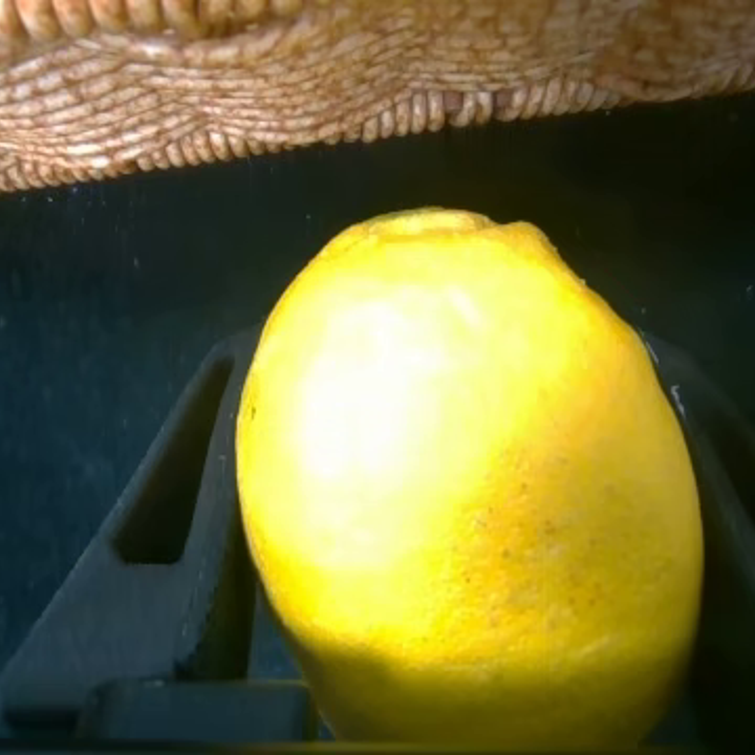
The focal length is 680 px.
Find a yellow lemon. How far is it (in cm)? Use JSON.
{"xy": [466, 468], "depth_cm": 7.6}
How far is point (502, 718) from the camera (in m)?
0.078
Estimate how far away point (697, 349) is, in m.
0.120
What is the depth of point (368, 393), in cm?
7.9
